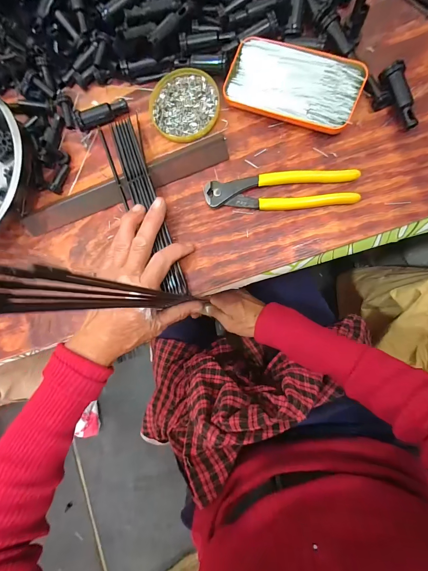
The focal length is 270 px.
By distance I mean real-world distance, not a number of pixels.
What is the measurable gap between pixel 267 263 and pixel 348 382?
0.18 metres

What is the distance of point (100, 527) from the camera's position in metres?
1.08

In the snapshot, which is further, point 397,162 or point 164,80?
point 164,80

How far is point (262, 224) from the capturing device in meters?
0.32

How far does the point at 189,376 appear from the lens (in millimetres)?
457

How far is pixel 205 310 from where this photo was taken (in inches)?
17.27

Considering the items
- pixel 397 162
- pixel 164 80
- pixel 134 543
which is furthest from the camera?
pixel 134 543

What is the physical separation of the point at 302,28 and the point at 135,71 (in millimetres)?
199

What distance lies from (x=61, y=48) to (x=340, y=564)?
617 millimetres

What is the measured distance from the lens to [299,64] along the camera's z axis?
305 mm

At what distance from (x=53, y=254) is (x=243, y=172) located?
10.26 inches

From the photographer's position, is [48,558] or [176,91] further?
[48,558]

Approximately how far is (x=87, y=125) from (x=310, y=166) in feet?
0.91

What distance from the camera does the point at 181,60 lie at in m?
0.33

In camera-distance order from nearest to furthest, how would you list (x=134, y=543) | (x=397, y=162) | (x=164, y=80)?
1. (x=397, y=162)
2. (x=164, y=80)
3. (x=134, y=543)

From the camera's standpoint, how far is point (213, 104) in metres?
0.33

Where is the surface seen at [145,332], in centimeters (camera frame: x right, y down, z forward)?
(-7.7, 5.3, 31.1)

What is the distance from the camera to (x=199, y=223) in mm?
328

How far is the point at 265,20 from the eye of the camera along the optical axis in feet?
1.01

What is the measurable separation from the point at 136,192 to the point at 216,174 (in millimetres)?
96

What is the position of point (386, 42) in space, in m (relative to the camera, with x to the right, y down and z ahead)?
(0.194, -0.273, 0.308)

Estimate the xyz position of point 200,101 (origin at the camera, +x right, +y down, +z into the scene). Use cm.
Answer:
(-1.7, -22.2, 33.1)
